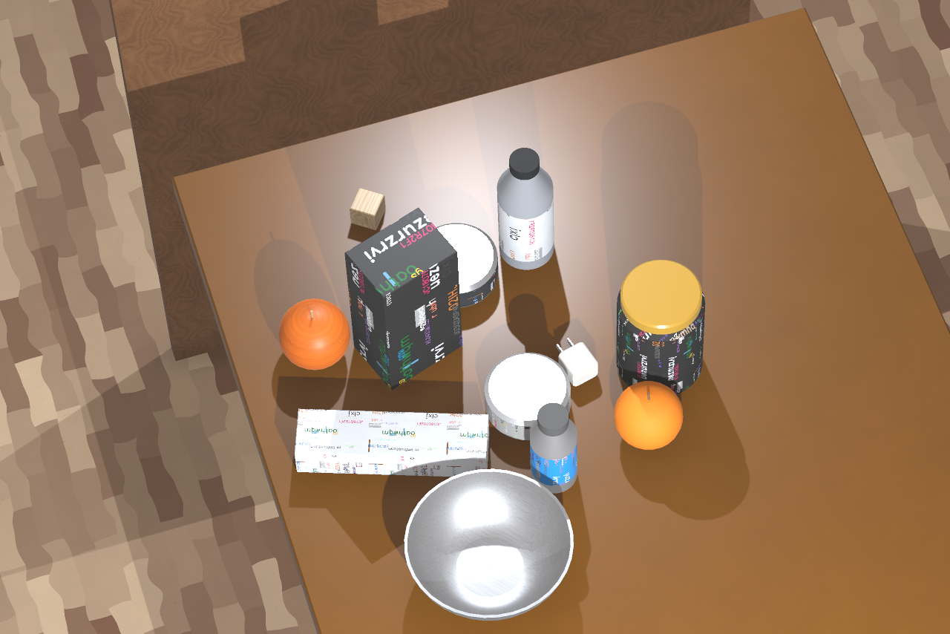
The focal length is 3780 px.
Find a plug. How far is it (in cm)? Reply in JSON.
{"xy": [577, 363], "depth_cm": 374.8}
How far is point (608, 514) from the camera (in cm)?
368.7
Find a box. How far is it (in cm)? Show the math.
Pixel: (390, 442)
Opposite edges: (295, 440), (488, 446)
Apparent span = √((488 - 295)² + (446 - 440)²) = 193 px
Physical span ≈ 18.8 cm
Depth = focal length · physical span / apparent span = 3780 · 18.8 / 193 = 368.2 cm
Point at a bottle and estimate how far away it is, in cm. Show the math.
Pixel: (554, 448)
Opposite edges: (530, 448), (577, 448)
Apparent span = 577 - 530 = 47 px
Physical span ≈ 4.5 cm
Depth = focal length · physical span / apparent span = 3780 · 4.5 / 47 = 361.9 cm
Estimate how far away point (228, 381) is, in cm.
452.7
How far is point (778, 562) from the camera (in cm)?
365.4
